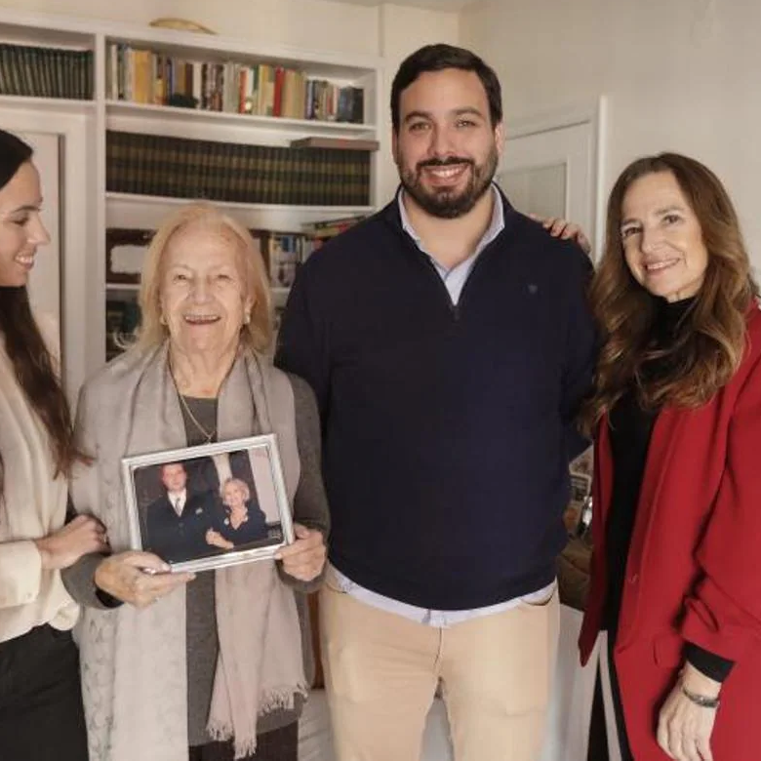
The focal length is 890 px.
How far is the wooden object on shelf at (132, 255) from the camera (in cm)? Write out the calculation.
Opposite edges: (130, 228), (130, 283)
Real span ≈ 24.3 cm
Span in the image = 283 - 228 = 55 px
Distance from the camera = focal length * real span / span in the image = 890 * 24.3 / 55 = 393.2 cm
